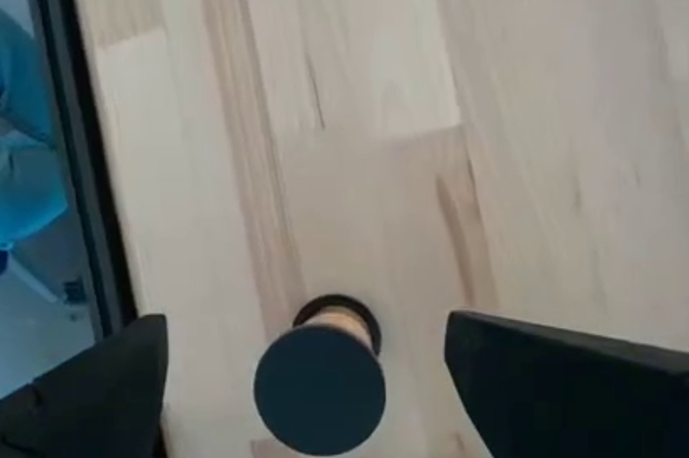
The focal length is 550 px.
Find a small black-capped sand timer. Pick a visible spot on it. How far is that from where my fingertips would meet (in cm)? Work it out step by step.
Where the fingertips would meet: at (316, 339), depth ≈ 10.9 cm
Small black-capped sand timer: at (319, 386), depth ≈ 19.0 cm
Forward = object depth - fingertip depth = 19.0 - 10.9 = 8.1 cm
Right of the fingertips ≈ 0.9 cm
Down from the fingertips ≈ 3.0 cm
Distance = sqrt(forward^2 + right^2 + down^2) = sqrt(8.1^2 + 0.9^2 + 3.0^2) = 8.7 cm
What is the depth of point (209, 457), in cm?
30.5
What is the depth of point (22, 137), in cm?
77.2
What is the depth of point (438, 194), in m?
0.28
